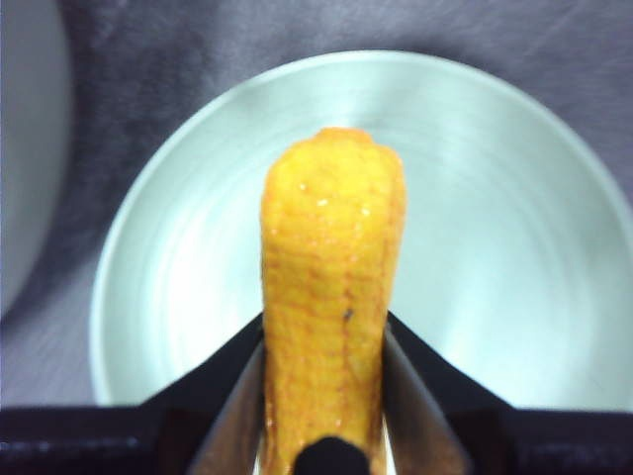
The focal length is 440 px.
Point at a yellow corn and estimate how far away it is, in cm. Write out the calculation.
Position in the image: (332, 202)
Edges: (333, 128), (333, 434)
Span in the image = 434 - 128 = 306 px
Real span ≈ 6.8 cm
Distance = focal length * real span / span in the image = 440 * 6.8 / 306 = 9.8 cm
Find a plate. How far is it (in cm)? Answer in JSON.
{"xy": [515, 274], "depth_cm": 17.9}
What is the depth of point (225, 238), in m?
0.180
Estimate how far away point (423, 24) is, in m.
0.181
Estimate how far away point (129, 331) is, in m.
0.170
